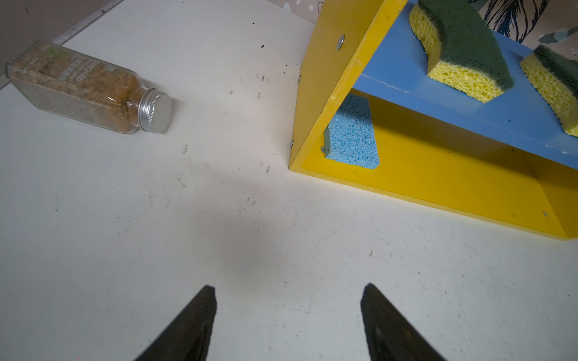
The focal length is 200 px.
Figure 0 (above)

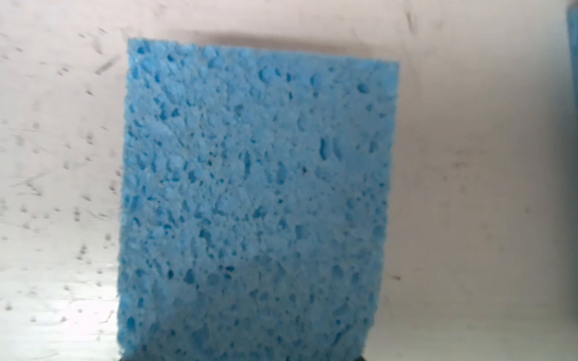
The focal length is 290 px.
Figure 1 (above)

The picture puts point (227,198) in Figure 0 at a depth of 0.229 metres.
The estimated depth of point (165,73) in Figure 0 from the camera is 0.273 metres.
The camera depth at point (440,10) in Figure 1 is 0.127 metres.
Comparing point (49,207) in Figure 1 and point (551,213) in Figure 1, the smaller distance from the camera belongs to point (49,207) in Figure 1.
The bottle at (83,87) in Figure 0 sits 0.180 metres from the camera.
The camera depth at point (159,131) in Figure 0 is 0.225 metres.
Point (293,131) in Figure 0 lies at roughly 0.293 metres from the camera.
